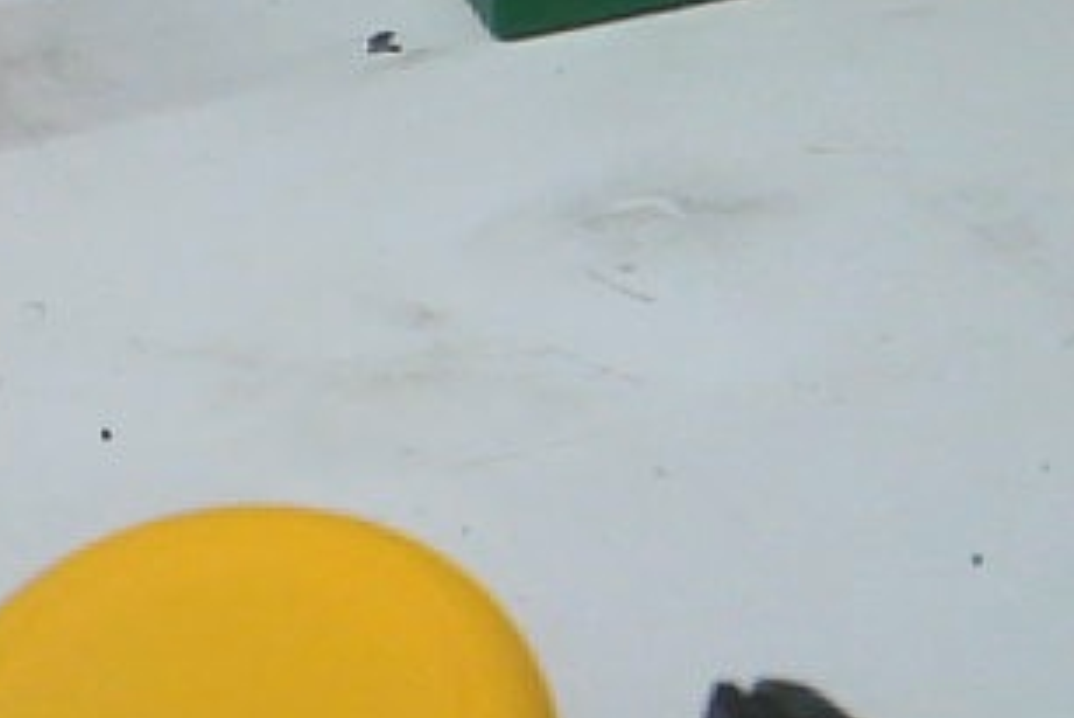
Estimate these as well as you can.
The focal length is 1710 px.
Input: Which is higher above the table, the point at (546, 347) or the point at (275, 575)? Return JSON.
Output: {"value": "point at (275, 575)"}
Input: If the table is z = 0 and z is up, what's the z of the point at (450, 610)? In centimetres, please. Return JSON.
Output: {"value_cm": 7.6}
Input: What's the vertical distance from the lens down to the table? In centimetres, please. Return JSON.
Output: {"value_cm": 15.1}
